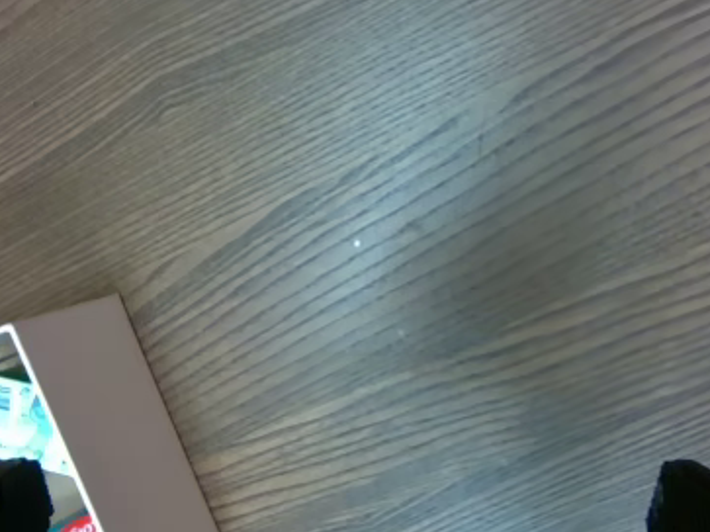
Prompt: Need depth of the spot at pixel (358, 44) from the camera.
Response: About 360 mm from the camera.

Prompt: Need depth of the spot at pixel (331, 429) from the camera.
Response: About 386 mm from the camera.

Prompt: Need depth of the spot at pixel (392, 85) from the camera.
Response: About 359 mm from the camera.

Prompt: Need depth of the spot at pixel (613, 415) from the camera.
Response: About 360 mm from the camera.

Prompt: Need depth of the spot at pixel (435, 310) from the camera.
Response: About 369 mm from the camera.

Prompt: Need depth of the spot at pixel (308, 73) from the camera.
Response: About 366 mm from the camera.

